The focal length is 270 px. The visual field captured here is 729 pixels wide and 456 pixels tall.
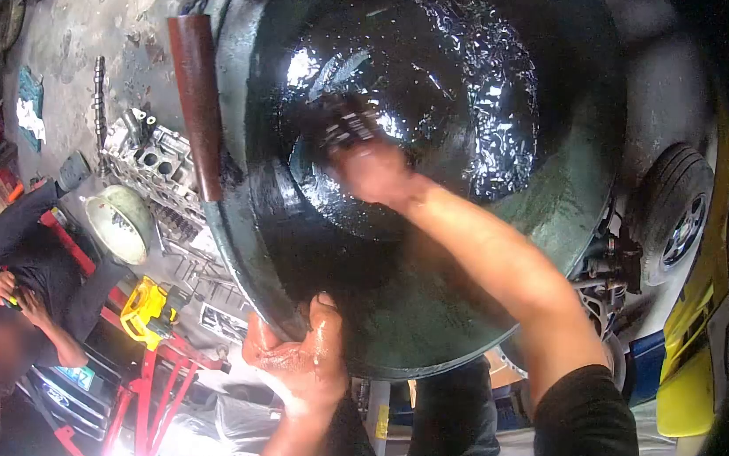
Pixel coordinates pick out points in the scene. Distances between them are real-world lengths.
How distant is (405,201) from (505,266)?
0.477 ft

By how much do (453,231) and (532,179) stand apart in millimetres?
302

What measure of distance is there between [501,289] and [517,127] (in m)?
0.330

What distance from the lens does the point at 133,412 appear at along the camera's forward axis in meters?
0.857

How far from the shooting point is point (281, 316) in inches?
6.45

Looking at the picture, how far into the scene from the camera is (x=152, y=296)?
37.04 inches

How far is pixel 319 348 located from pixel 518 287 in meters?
0.221

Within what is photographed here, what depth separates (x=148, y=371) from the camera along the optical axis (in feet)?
3.455

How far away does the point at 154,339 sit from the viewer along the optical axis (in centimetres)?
89.4

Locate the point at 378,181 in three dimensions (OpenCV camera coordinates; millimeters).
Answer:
(17, -58, 334)

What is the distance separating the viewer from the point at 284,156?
0.349 m

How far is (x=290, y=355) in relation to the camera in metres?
0.169

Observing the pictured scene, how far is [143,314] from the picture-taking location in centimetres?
89.2

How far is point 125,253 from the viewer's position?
0.726 m

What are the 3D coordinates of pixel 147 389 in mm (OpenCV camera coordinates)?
(-1240, 925, 972)

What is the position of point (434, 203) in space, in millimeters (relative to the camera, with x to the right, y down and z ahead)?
(86, -30, 323)
